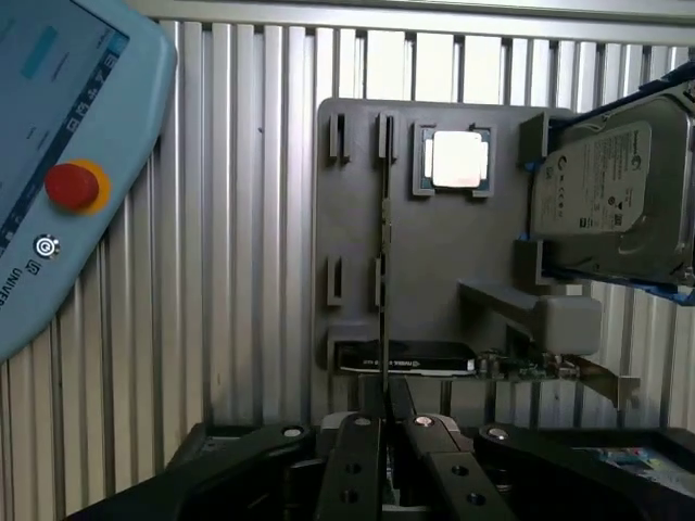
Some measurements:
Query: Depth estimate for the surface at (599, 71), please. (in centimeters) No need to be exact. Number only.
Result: 36
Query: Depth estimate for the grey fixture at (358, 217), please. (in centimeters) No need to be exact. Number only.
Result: 34
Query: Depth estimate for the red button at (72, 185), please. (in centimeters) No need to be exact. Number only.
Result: 28
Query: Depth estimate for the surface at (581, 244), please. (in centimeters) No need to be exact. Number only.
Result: 28
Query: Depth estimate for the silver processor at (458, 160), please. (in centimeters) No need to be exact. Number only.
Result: 33
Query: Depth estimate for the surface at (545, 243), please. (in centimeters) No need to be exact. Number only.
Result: 32
